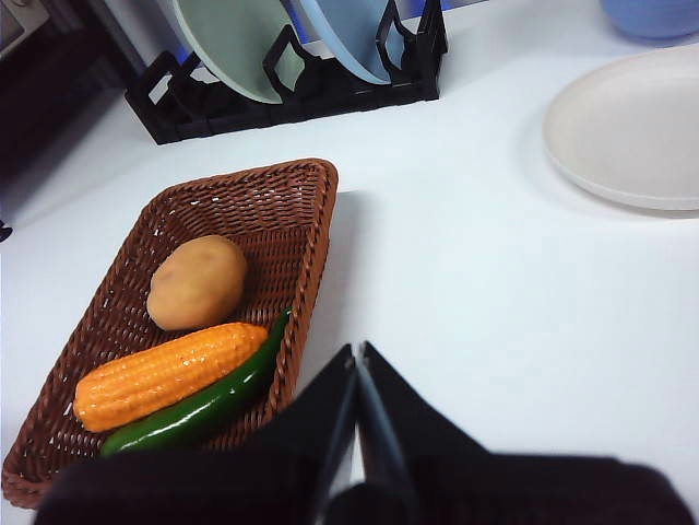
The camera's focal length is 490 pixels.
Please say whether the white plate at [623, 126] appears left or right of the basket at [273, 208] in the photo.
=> right
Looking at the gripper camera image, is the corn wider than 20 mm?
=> yes
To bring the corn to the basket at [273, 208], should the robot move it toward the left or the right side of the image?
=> right
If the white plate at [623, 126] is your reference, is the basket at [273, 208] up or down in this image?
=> down
